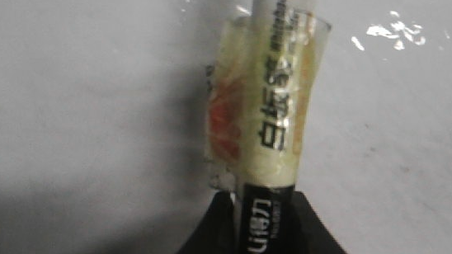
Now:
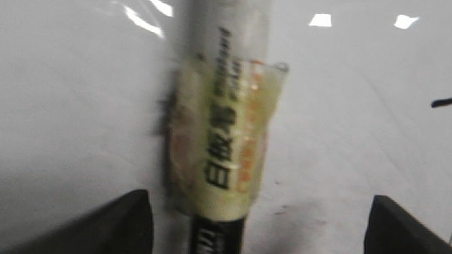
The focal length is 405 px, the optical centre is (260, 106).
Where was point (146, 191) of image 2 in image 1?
on the gripper
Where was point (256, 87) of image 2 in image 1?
moved
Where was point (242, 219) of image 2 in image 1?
moved
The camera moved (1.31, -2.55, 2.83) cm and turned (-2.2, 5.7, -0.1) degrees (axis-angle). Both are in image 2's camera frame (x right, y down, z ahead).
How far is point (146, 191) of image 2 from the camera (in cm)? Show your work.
Same point in image 1: it moves with the camera, so can't triangulate
Depth ≈ 11.0 cm
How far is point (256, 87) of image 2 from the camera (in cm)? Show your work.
Same point in image 1: it moved, so can't triangulate
Depth ≈ 9.5 cm
